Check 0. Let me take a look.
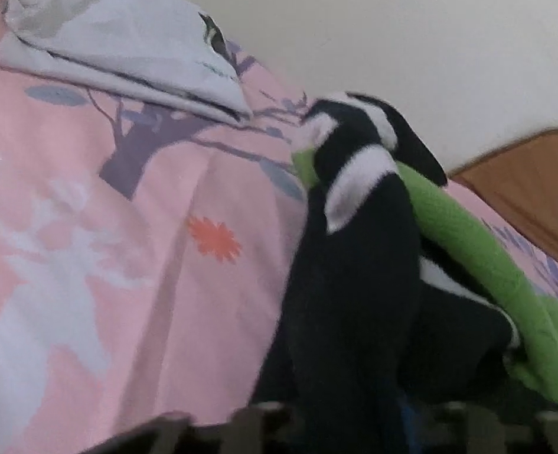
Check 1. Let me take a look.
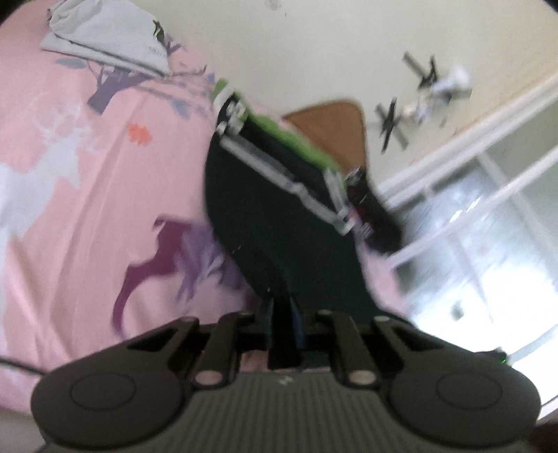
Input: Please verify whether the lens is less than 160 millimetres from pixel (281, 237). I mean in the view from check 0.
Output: no
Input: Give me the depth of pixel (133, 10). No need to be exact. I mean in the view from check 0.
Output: approximately 345 millimetres
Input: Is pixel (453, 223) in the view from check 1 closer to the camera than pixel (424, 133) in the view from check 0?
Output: no
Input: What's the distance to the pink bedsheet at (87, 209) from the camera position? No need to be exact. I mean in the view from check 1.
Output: approximately 143 millimetres
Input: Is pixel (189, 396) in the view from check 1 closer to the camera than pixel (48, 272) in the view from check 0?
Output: yes
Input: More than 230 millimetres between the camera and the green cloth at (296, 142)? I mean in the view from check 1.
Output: yes
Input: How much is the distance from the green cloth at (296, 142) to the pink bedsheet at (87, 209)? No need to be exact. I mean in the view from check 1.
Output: approximately 455 millimetres
